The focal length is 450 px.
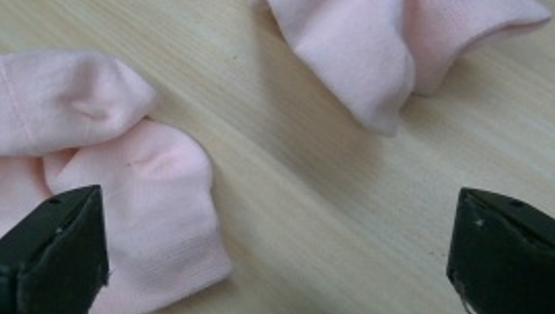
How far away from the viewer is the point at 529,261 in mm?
76

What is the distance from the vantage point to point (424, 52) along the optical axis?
0.470 feet

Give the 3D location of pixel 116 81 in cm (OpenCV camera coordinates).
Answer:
(-5.7, -2.7, 15.6)

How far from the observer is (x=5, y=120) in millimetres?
133

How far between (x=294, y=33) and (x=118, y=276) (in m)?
0.098

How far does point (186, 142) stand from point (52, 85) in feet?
0.167

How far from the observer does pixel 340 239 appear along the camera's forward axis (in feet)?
0.502

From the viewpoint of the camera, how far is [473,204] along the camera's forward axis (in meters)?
0.090

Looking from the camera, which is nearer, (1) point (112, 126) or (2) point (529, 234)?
(2) point (529, 234)

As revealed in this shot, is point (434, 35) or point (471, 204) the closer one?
point (471, 204)

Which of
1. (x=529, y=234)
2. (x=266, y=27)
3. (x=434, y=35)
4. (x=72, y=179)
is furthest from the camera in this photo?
(x=266, y=27)

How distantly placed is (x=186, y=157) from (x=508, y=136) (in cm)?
11.5

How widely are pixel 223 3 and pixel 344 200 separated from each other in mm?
101

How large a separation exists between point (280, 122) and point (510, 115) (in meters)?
0.081

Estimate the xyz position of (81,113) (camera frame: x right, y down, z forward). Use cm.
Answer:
(-6.7, -1.5, 14.8)

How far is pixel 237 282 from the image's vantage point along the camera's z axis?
0.491 feet

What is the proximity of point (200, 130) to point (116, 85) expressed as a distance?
0.035 m

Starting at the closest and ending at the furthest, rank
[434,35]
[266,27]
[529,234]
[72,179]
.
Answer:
[529,234] → [434,35] → [72,179] → [266,27]

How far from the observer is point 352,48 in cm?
13.0

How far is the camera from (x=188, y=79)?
18.2 centimetres

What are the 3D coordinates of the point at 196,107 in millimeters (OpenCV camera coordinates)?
(-32, -19, 176)

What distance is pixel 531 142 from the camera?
0.162 m

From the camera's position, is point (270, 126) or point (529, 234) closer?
point (529, 234)
